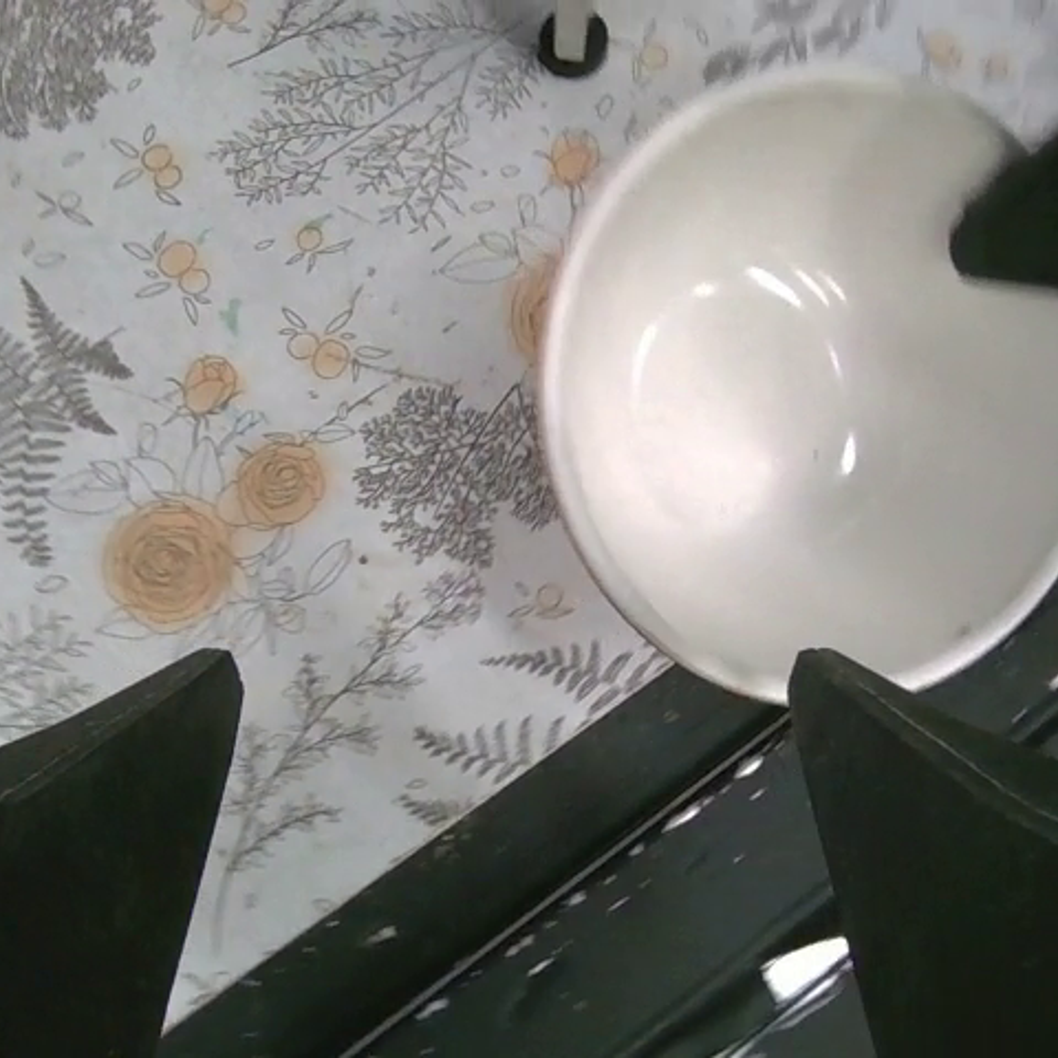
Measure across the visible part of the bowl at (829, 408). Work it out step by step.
Physical size ~ 11.5 cm
Opposite edges: (672, 118), (969, 661)
Size in the image = sqrt((969 - 672)**2 + (661 - 118)**2) = 619 px
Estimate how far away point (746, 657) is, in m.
0.176
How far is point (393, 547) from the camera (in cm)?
29.1
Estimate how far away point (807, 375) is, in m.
0.216
